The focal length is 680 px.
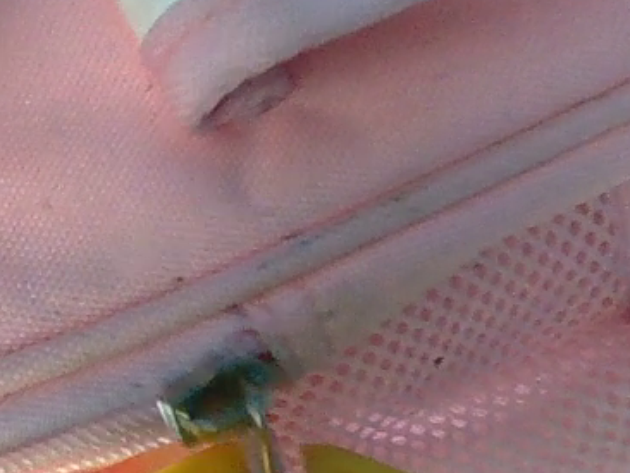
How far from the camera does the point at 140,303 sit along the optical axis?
0.326ft

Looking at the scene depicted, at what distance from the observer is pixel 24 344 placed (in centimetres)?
9.7

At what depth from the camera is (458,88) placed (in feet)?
0.345

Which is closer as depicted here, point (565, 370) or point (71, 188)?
point (71, 188)

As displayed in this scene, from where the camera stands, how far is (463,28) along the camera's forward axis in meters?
0.104

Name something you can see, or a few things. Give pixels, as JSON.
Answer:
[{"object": "metal slider", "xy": [221, 403]}]

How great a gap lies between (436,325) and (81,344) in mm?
56

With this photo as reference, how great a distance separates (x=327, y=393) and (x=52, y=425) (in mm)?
43

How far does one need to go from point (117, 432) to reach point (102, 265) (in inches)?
0.97

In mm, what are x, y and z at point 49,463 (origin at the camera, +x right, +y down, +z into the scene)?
(-39, 33, 96)

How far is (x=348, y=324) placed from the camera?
0.107 meters

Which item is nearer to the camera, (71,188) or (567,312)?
(71,188)

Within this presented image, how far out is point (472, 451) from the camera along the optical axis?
0.376 ft

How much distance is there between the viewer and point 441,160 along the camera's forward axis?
0.107 m

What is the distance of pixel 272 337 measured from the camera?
10.3 cm

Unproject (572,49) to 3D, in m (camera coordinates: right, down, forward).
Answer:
(0.040, -0.029, 0.108)

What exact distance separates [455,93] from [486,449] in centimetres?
5.9
